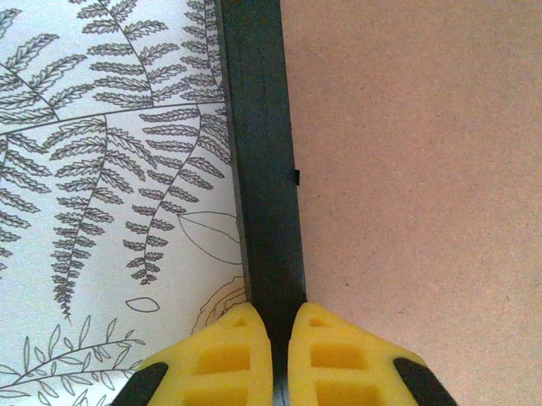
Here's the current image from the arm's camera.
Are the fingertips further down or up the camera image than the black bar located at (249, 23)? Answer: down
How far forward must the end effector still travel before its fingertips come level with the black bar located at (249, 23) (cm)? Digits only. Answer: 2.9
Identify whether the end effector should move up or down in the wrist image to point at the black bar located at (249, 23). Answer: up
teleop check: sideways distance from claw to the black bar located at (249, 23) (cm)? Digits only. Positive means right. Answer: -0.8
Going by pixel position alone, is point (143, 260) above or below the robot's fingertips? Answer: above
